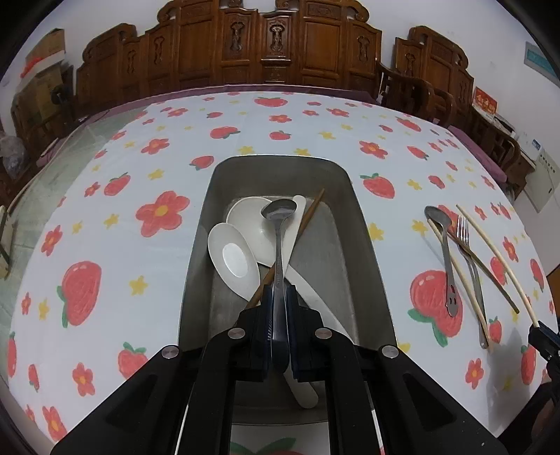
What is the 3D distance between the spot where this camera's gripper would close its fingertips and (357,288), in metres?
0.070

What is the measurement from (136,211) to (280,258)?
195 millimetres

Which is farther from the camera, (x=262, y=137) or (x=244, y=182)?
(x=262, y=137)

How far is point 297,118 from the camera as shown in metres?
0.383

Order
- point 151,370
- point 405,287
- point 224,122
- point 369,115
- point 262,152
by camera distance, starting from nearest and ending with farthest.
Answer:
point 151,370 < point 405,287 < point 262,152 < point 224,122 < point 369,115

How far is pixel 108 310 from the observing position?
14.7cm

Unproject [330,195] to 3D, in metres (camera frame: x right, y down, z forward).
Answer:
(0.054, -0.045, 0.219)

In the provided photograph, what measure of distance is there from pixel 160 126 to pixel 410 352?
1.804ft

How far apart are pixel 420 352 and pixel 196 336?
183 millimetres

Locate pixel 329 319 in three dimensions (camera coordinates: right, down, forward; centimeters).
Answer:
(3.6, 5.7, 14.2)

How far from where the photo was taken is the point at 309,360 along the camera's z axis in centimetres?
6.7

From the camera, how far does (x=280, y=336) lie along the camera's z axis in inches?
3.58

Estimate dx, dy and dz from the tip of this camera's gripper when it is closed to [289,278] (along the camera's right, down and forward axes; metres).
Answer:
(0.008, -0.005, 0.029)

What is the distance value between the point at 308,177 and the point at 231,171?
7.8cm

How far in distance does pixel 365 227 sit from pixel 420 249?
11.5 centimetres

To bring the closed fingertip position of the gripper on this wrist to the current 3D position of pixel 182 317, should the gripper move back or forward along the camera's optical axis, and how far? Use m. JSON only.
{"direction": "back", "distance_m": 0.026}

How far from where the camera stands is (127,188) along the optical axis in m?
0.247

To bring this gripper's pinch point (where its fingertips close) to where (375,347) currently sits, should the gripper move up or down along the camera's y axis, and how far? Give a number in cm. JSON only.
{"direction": "down", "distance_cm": 4.2}

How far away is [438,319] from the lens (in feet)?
0.520

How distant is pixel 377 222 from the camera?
0.227 m

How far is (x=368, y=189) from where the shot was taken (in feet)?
0.856

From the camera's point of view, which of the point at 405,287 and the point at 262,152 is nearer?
the point at 405,287

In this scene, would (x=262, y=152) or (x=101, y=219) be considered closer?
(x=101, y=219)

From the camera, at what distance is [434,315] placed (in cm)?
16.1

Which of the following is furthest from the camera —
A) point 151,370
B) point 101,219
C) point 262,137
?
point 262,137

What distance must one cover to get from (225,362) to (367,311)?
11.7cm

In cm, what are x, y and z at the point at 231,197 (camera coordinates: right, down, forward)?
(-4.8, -4.1, 21.0)
